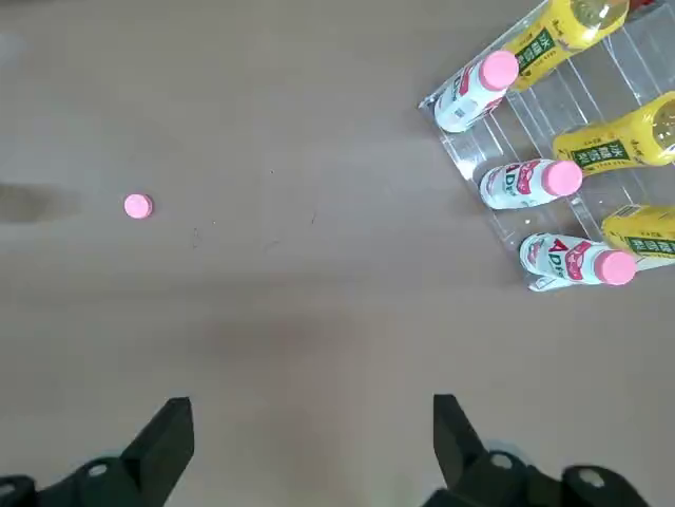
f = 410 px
Compute the distance along the gripper's forward axis from the finger tips to the pink cap at (498, 73).
[A] 0.319 m
[B] 0.538 m
A
Q: in the gripper's own frame, how should the end effector translate to align with the pink cap at (498, 73)?
[A] right by 0.183 m, up by 0.219 m
[B] left by 0.183 m, up by 0.219 m
[C] left by 0.183 m, down by 0.219 m
[D] right by 0.183 m, down by 0.219 m
A
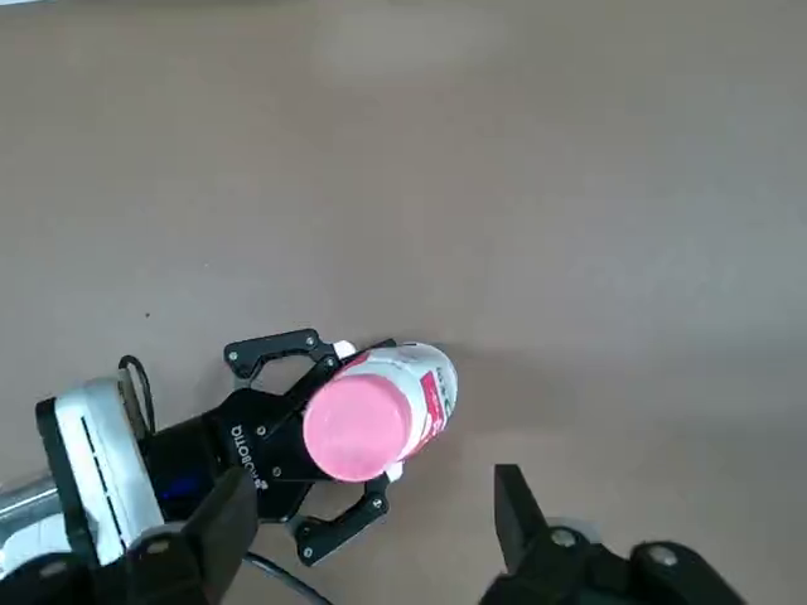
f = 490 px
Compute the distance along the gripper's forward axis from the finger tips to the pink cap at (357, 422).
[A] 0.007 m
[B] 0.015 m
[C] 0.029 m
[D] 0.058 m
C
Q: in the gripper's own frame, how should the end effector translate to align with the pink cap at (357, 422)?
Left by 0.010 m, up by 0.007 m
